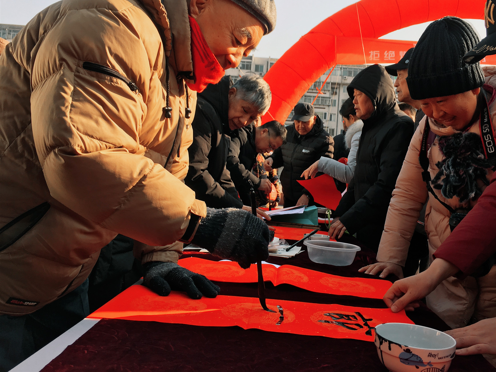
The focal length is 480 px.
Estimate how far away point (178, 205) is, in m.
0.983
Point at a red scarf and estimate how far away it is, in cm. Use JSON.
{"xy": [202, 60], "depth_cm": 123.7}
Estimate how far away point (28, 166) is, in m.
0.984
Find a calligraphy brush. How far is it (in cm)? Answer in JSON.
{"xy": [259, 262], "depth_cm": 108.6}
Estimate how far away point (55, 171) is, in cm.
88.5
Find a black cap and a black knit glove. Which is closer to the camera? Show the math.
Black cap: at (443, 60), depth ≈ 142.3 cm
Black knit glove: at (234, 235), depth ≈ 103.2 cm
Compare the depths: 103.2 < 142.3
Closer to the camera: black knit glove
